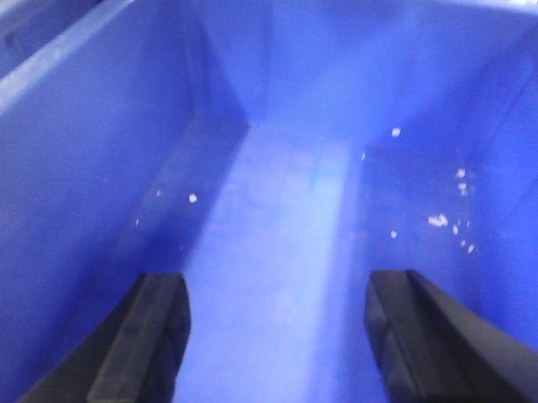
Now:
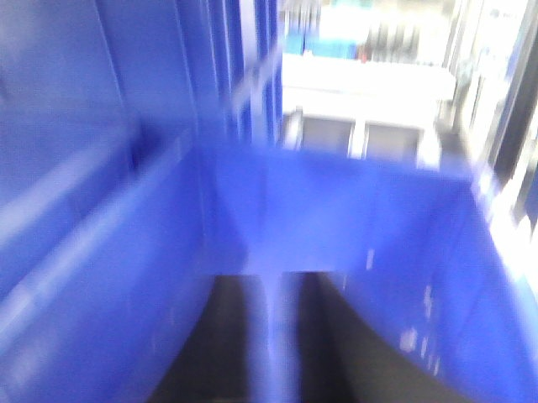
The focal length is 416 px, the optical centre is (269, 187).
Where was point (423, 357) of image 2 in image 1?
[451, 245]
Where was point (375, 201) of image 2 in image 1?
[412, 57]
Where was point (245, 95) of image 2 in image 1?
out of view
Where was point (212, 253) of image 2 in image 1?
[204, 127]
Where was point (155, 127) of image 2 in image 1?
out of view
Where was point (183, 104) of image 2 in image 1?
out of view
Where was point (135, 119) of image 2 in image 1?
out of view
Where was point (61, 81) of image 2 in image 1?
out of view
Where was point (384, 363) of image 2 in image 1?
on the gripper
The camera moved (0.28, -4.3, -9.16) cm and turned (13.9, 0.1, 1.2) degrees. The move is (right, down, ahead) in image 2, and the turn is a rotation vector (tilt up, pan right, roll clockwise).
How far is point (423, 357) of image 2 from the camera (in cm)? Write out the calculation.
Same point in image 1: (451, 245)
Lens distortion: small
Corrected for the turn = (451, 245) rotated by (-13.9, -0.1, -1.2) degrees = (464, 349)
Parallax in x = 464 - 423 = 41 px
Pixels from centre = 464 - 269 = 195 px
Depth = (focal length * move right - pixels from centre * move ahead) / parallax = (416 * 0.28 - 195 * (-9.16)) / 41 = (116.48 - (-1786.2)) / 41 = 1902.68 / 41 = 46.4 cm
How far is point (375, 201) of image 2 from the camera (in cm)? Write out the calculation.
Same point in image 1: (412, 57)
Lens distortion: small
Corrected for the turn = (412, 57) rotated by (-13.9, -0.1, -1.2) degrees = (403, 159)
Parallax in y = 159 - 201 = -42 px
Pixels from centre = 159 - 187 = -28 px
Depth = (focal length * move down - pixels from centre * move ahead) / parallax = (416 * (-4.3) - (-28) * (-9.16)) / (-42) = (-1788.8 - 256.48) / (-42) = -2045.28 / (-42) = 48.7 cm
